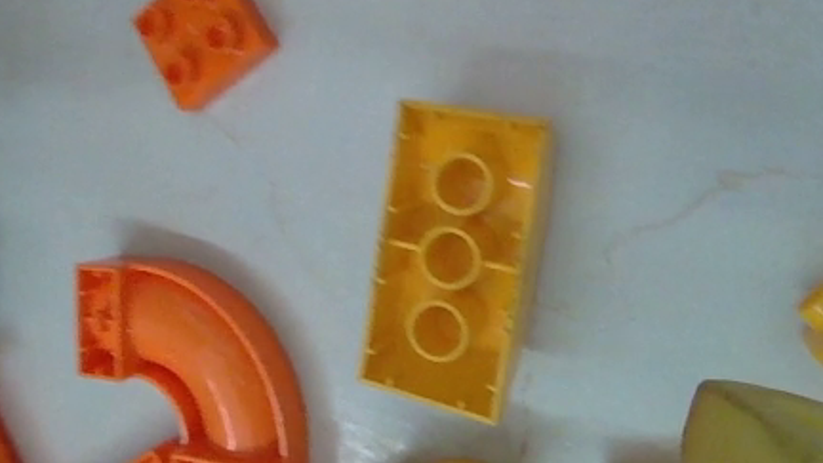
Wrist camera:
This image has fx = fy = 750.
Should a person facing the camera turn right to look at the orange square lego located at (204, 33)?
yes

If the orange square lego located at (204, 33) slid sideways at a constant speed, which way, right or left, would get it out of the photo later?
right

